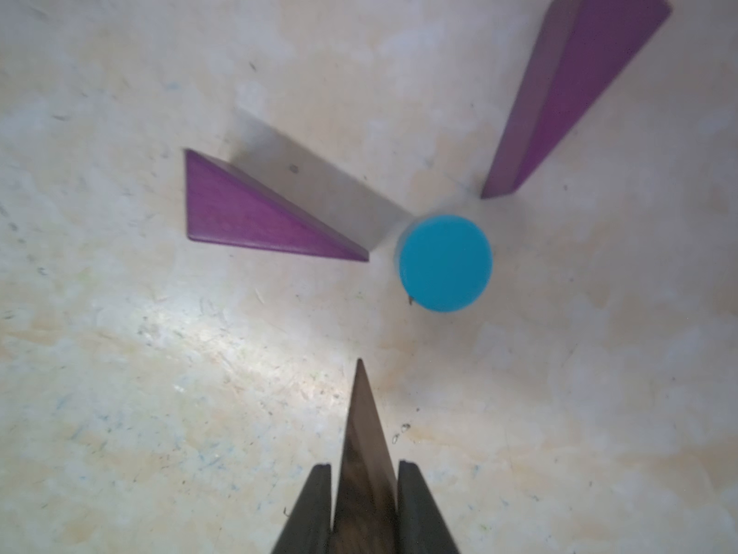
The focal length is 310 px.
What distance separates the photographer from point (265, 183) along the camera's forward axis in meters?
0.122

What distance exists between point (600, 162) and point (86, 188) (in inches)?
7.79

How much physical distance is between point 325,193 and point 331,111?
0.090ft

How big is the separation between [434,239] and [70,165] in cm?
14.1

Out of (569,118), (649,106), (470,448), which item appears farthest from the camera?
(470,448)

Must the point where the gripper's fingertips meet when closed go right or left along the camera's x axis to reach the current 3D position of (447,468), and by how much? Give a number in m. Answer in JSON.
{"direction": "right", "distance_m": 0.037}

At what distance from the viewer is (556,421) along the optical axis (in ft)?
0.451

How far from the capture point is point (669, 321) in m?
0.129

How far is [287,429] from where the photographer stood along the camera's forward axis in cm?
14.0

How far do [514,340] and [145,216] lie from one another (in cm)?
15.9

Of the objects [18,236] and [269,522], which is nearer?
[18,236]

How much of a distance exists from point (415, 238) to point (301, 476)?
0.121 meters

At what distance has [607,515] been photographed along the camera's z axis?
0.479ft

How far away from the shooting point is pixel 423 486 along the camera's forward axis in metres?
0.078

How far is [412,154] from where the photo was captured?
119 millimetres

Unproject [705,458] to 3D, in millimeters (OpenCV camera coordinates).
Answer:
(156, 78, 139)

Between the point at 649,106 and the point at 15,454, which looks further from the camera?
the point at 15,454

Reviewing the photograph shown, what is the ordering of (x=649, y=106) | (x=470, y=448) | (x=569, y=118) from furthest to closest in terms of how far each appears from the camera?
1. (x=470, y=448)
2. (x=649, y=106)
3. (x=569, y=118)

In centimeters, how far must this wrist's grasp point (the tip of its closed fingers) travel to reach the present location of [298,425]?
5.8

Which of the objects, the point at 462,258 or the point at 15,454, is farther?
the point at 15,454

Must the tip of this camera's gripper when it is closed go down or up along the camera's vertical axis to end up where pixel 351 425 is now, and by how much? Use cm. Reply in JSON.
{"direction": "up", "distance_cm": 1.8}

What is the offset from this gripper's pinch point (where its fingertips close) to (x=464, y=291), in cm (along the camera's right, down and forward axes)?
(2.9, -5.1, 0.4)

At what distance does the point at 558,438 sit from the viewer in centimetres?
13.9

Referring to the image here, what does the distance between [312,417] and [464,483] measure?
3.09 inches

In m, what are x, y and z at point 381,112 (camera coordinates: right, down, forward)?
(0.004, -0.056, 0.117)

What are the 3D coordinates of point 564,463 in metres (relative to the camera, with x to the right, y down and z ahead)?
(0.092, 0.082, 0.141)

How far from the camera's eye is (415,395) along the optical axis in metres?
0.136
